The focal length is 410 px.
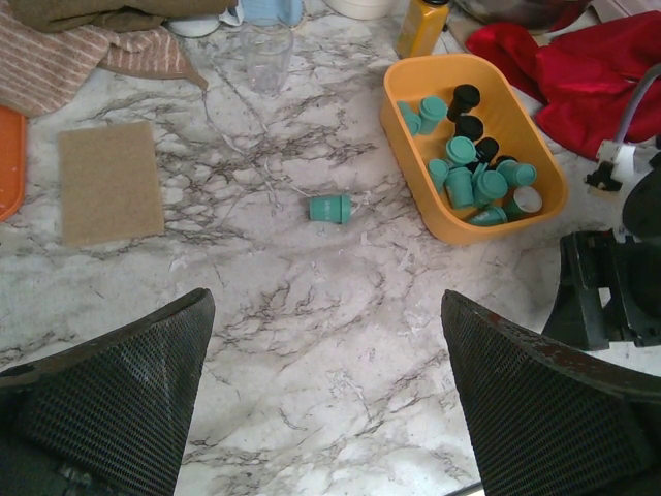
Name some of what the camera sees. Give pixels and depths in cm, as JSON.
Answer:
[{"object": "orange storage basket", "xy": [453, 230], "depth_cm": 42.3}]

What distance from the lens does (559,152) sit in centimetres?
55.4

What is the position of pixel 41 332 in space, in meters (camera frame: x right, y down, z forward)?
(-0.271, 0.078, 0.376)

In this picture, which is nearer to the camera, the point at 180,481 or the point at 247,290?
the point at 180,481

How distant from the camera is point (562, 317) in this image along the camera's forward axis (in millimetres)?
371

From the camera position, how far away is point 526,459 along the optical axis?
0.283 feet

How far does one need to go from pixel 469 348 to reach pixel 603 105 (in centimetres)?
62.5

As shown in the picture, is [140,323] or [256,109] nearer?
[140,323]

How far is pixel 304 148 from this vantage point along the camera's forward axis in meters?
0.499

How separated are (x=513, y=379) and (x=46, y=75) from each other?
577 mm

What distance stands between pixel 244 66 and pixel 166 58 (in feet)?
0.323

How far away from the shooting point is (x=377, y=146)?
0.515 m

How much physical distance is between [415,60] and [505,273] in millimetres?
279

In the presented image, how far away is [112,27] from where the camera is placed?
46.6 centimetres

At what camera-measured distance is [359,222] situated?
46.6cm

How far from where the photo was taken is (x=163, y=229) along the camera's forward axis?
1.403 feet

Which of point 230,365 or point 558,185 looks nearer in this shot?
point 230,365

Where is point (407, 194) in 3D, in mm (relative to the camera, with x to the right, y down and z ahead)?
(94, -66, 490)
